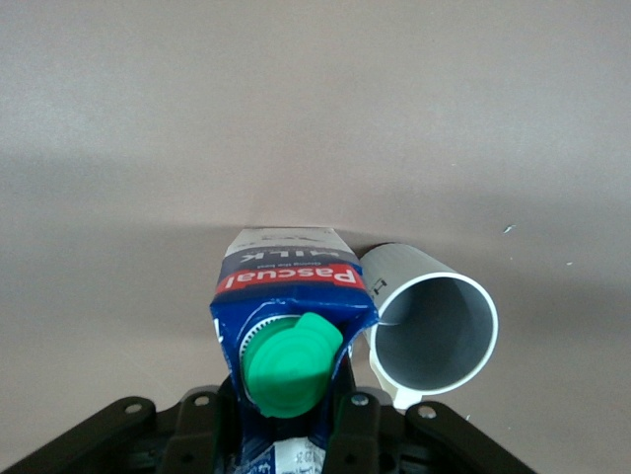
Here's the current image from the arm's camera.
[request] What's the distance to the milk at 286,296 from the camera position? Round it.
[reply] 13 centimeters
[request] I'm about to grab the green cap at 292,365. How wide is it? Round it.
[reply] 3 centimeters
